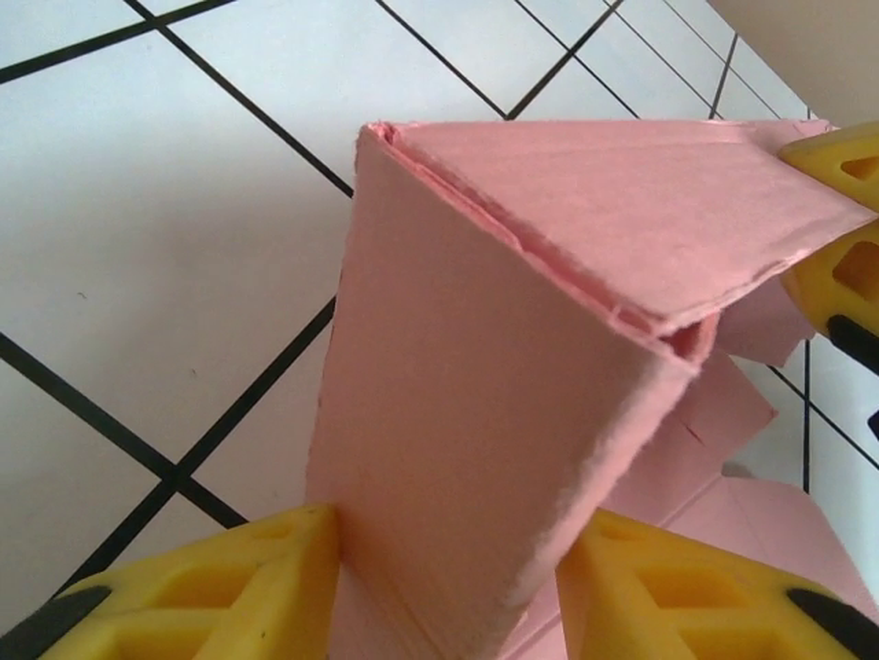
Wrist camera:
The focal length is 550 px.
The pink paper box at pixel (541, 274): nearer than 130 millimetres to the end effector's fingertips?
Yes
